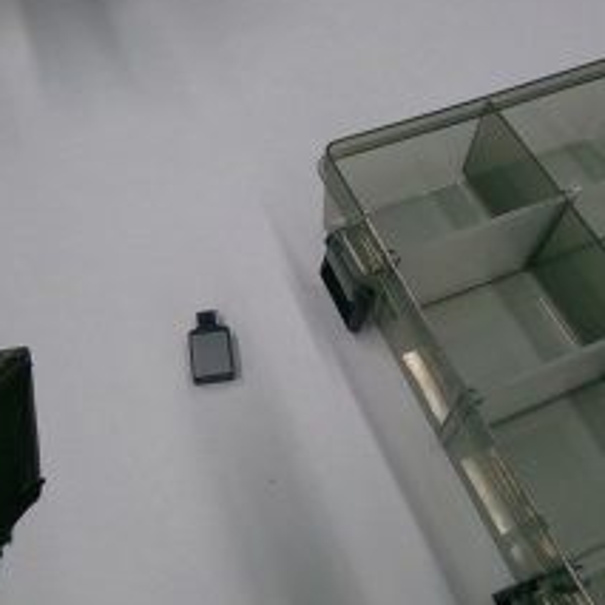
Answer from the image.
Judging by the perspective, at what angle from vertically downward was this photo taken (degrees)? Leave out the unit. 30
